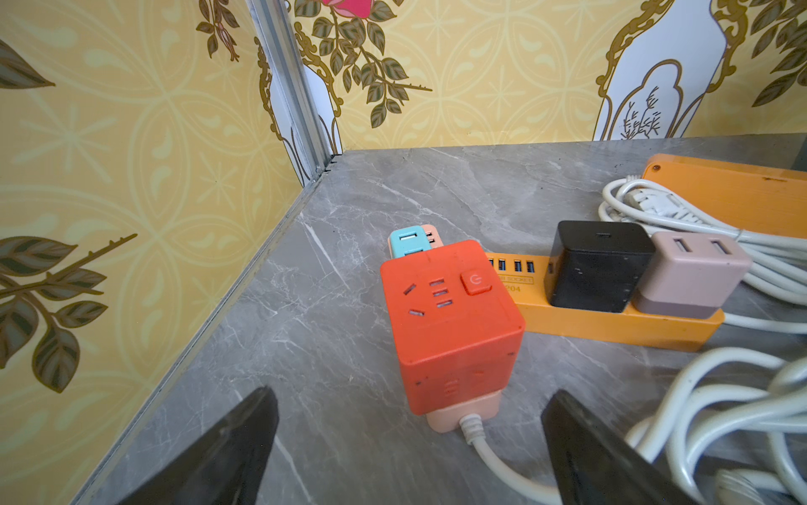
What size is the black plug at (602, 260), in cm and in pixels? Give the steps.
True span ≈ 5.6 cm
Edge pixels: (598, 311), (606, 221)
Span in pixels = sqrt((606 - 598)^2 + (311 - 221)^2) = 90 px
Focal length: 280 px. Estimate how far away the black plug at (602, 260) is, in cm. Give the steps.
Distance from the camera = focal length * true span / span in pixels = 280 * 5.6 / 90 = 17.4 cm
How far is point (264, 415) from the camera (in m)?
0.09
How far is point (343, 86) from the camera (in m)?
0.46
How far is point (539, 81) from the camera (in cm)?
41.4
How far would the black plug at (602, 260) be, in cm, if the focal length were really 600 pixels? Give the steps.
Distance from the camera = focal length * true span / span in pixels = 600 * 5.6 / 90 = 37.3 cm
